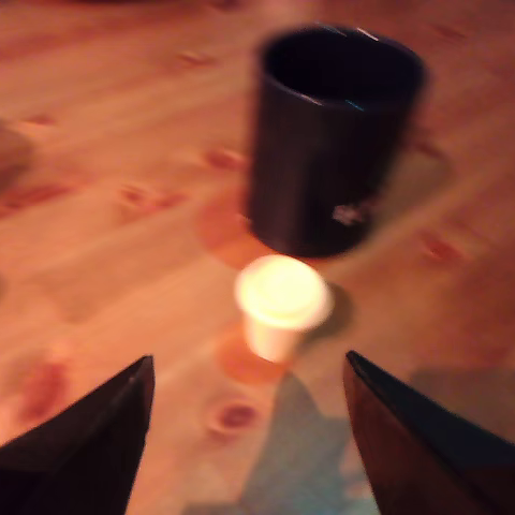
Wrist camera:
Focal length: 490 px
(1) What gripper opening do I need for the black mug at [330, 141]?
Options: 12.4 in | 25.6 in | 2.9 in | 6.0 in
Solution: 2.9 in
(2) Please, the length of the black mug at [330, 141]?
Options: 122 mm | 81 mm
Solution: 122 mm
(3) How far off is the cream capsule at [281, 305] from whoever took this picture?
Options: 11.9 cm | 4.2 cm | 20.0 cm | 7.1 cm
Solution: 20.0 cm
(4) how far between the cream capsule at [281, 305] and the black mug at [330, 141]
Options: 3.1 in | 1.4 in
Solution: 3.1 in
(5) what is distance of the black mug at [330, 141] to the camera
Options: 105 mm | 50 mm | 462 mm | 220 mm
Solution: 220 mm
